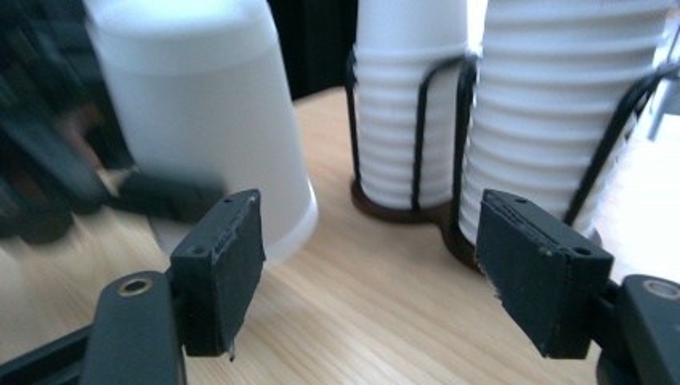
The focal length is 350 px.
Checking: how far is point (x=563, y=302) from my camera right now? Round it. 0.07 m
From where the camera stands, is point (x=249, y=159) or point (x=632, y=174) closer? point (x=249, y=159)
please estimate depth for point (x=127, y=279)
Round it. 0.07 m
is point (x=324, y=235) nearer to camera compared to point (x=342, y=151)
Yes or no? yes
What's the depth of point (x=605, y=170) in this frame? Round it. 0.19 m
